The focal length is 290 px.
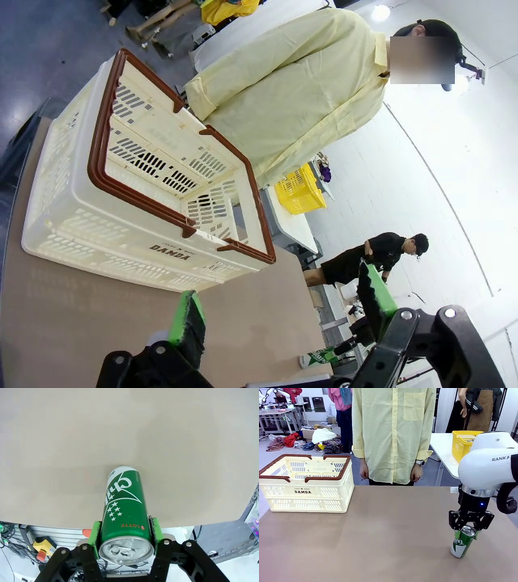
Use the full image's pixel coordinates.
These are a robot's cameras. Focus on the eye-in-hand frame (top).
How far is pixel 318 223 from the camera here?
471.4 centimetres

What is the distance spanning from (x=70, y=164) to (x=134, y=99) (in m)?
0.20

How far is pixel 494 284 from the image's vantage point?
9.801 ft

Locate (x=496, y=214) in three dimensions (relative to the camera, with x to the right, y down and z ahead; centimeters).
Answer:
(339.5, 22.1, 324.1)

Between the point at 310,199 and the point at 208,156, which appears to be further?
the point at 310,199

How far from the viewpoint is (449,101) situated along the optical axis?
408.4cm

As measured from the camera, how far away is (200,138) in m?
0.56

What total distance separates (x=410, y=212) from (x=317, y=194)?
3.11 metres

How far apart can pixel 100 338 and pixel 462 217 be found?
4477 mm

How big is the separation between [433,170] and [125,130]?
454.7 cm

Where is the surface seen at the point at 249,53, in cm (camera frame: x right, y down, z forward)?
(-2.8, -39.2, 72.0)

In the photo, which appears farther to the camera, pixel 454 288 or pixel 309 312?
pixel 454 288

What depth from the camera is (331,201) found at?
15.440 ft

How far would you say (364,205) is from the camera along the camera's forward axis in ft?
14.44

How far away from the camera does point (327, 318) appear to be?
3.68 metres

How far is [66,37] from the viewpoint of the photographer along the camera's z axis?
67.54 inches

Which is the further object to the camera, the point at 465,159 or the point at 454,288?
the point at 465,159
